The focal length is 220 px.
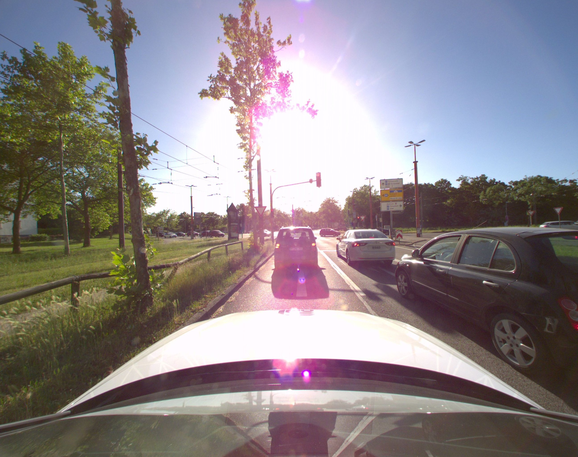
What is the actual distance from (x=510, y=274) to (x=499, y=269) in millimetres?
192

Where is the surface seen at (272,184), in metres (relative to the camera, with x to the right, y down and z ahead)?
(-3.91, -7.86, 40.55)

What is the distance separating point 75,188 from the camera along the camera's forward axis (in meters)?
23.3

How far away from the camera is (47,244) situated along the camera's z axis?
31189mm

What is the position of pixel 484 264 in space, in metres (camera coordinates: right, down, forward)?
(2.79, 0.53, 3.16)

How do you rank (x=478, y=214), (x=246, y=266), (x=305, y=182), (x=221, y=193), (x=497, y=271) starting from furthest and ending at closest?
(x=478, y=214) > (x=221, y=193) > (x=305, y=182) > (x=246, y=266) > (x=497, y=271)

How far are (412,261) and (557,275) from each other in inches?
89.1

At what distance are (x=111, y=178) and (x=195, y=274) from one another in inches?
1038

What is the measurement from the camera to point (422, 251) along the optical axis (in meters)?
4.22

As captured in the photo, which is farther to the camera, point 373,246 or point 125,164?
point 373,246

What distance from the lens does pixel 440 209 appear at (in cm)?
5852

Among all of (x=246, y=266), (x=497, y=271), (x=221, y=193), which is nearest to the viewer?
(x=497, y=271)

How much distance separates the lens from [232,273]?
6.68 metres

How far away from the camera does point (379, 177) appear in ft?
73.1

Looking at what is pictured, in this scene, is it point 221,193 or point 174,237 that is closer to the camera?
point 221,193

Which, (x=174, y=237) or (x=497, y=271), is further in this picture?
(x=174, y=237)

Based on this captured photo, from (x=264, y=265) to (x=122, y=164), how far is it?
6222 mm

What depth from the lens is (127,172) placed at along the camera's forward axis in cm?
359

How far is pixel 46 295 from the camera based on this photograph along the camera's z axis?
16.5 ft

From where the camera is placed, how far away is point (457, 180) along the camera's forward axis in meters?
63.6

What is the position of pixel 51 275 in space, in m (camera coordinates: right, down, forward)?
(-8.10, 1.59, 7.26)

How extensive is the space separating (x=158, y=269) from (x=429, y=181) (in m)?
80.9

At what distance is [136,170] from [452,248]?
17.5ft
